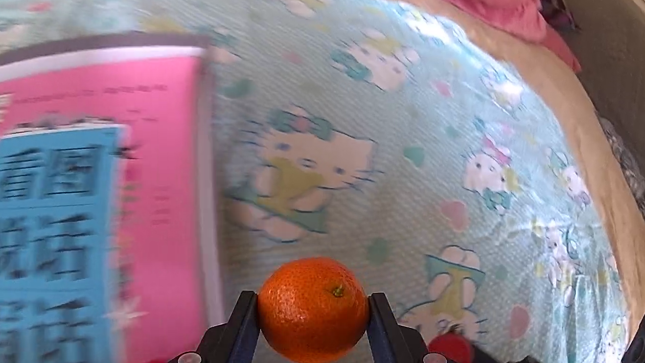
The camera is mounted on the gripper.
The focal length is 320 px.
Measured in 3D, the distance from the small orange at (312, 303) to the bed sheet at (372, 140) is 18.8 cm.
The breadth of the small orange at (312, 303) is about 3.8 cm.
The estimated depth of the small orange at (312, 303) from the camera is 9.9 cm.
